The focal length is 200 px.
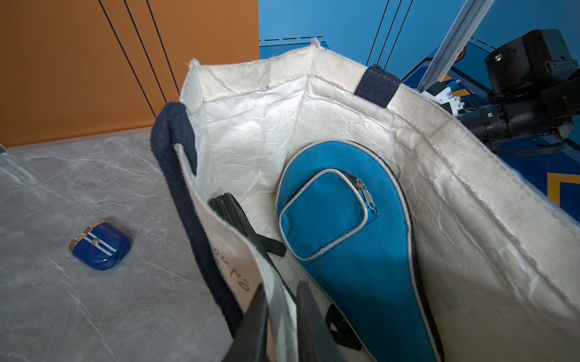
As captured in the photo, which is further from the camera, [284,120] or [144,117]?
[144,117]

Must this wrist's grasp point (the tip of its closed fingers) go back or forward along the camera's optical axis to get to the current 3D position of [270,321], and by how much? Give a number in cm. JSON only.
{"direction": "back", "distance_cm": 2.3}

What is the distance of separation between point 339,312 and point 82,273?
0.382 metres

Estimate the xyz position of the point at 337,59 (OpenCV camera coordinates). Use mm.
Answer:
(58, -119, 219)

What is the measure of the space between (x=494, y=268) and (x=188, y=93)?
0.816ft

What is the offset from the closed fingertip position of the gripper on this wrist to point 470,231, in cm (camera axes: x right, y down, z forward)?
(14.3, -1.2, 6.0)

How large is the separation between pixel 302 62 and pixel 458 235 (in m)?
0.209

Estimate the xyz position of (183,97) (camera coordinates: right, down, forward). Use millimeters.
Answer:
(-71, -54, 145)

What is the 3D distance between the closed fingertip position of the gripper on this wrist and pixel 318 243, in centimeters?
18.3

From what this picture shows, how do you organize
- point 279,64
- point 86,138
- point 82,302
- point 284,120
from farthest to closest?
1. point 86,138
2. point 82,302
3. point 284,120
4. point 279,64

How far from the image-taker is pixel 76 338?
0.848 ft

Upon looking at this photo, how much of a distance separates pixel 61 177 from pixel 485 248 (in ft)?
2.084

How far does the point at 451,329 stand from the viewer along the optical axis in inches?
7.27

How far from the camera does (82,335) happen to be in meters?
0.261

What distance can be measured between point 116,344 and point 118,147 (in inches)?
14.26

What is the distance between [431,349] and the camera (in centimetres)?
19.8

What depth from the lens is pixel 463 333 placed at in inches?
6.78

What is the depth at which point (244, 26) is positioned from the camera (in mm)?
435

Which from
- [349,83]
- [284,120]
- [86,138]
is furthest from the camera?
[86,138]

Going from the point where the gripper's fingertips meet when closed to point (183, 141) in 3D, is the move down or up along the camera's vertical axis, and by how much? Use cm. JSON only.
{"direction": "up", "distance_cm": 7.1}

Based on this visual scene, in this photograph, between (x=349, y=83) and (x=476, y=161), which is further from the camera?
(x=349, y=83)

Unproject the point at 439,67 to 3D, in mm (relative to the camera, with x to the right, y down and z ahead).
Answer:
(512, -341, 667)

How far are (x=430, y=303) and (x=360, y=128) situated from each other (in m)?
0.190

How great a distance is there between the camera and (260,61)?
0.611ft

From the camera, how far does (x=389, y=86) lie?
21.1 cm

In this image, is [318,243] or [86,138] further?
[86,138]

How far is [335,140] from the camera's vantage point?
0.264 m
